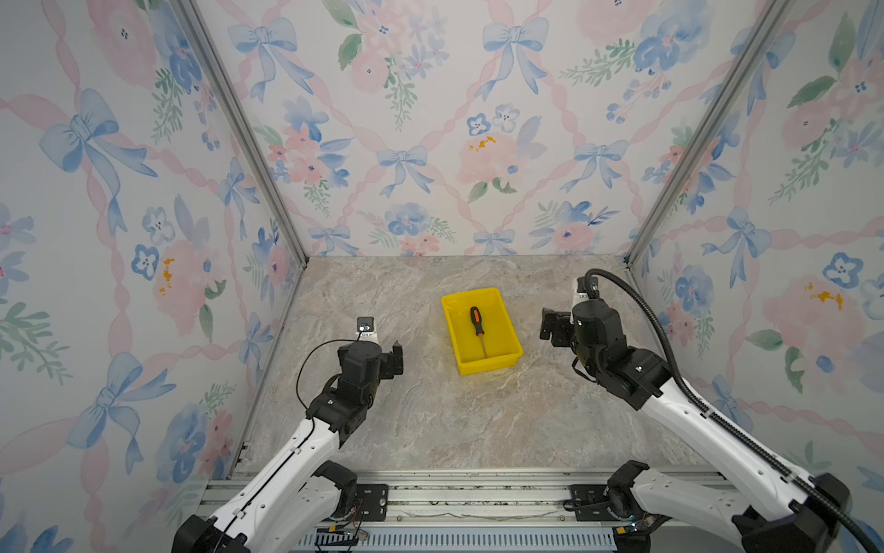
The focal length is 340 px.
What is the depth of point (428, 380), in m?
0.94
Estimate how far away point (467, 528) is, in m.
0.73
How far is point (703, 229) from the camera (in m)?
0.92
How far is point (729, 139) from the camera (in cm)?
83.4
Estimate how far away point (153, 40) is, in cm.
63.0
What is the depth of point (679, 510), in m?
0.56
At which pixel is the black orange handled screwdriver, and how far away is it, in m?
(475, 315), 1.038 m
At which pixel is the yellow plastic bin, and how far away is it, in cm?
(503, 348), 99.9 cm
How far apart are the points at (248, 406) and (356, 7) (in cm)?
100.0
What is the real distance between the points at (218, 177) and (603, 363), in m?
0.93
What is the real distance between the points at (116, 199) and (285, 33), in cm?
49.5
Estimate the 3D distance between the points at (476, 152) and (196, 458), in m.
1.00
